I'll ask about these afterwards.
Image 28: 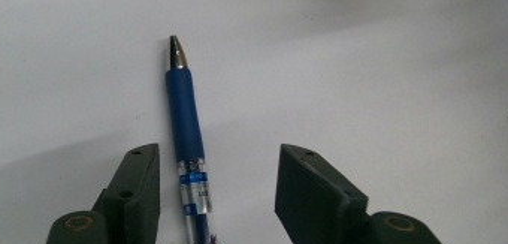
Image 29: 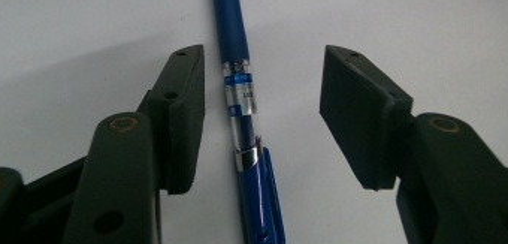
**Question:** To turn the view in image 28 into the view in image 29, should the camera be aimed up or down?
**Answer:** down

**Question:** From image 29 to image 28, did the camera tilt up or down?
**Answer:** up

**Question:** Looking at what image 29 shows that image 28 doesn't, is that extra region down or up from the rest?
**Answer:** down

